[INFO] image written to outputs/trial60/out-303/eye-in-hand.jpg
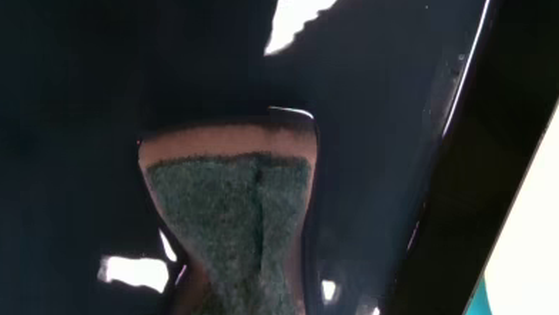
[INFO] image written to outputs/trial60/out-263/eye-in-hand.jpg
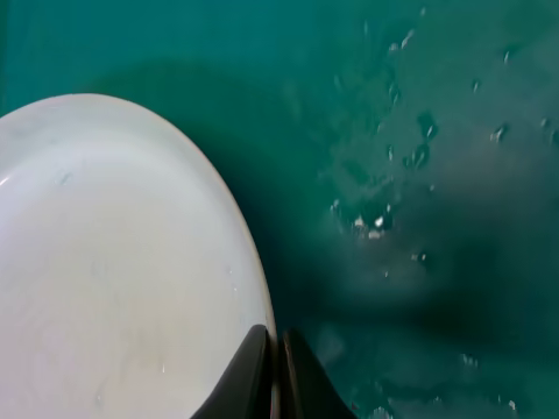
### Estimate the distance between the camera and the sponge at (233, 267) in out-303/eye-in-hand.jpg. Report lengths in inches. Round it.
The depth is 6 inches.

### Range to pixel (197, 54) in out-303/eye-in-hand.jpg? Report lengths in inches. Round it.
Looks like 6 inches.

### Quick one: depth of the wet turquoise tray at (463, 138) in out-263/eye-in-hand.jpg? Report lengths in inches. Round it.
Roughly 5 inches from the viewpoint.

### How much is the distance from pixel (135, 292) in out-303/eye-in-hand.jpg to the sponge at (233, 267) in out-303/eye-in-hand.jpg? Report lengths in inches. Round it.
About 2 inches.

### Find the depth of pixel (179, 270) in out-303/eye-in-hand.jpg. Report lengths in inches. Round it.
Looks like 7 inches.

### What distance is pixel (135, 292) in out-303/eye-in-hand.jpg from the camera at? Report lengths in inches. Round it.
7 inches or so.

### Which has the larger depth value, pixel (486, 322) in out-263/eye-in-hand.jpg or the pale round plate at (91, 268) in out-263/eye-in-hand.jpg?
Probably the pale round plate at (91, 268) in out-263/eye-in-hand.jpg.

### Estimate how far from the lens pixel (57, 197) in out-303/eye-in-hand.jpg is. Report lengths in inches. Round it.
It's 6 inches away.

